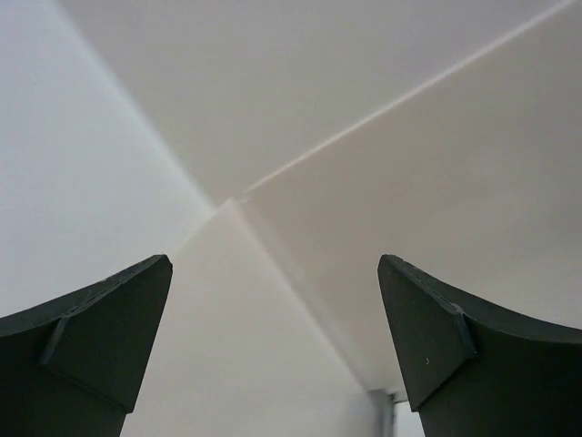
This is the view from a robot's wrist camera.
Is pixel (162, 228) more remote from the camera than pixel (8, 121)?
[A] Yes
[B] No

A

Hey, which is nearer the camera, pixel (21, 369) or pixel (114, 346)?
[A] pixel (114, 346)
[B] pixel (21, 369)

B

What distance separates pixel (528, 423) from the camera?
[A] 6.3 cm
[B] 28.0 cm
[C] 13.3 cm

A

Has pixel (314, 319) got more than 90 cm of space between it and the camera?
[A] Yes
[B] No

B

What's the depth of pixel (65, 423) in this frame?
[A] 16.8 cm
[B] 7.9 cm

B

